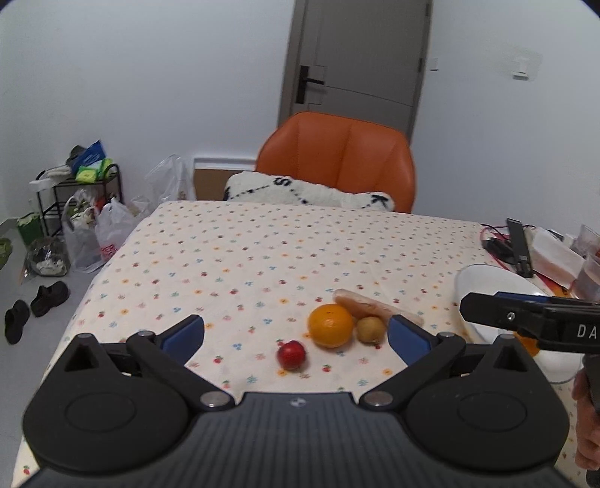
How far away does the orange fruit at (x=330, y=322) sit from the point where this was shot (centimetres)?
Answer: 22.3 centimetres
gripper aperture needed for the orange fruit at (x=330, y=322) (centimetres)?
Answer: 3.8 centimetres
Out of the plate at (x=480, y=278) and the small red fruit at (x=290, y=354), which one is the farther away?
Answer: The plate
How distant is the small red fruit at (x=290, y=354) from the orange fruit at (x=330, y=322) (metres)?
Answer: 0.043 metres
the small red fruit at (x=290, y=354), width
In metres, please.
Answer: 0.022 metres
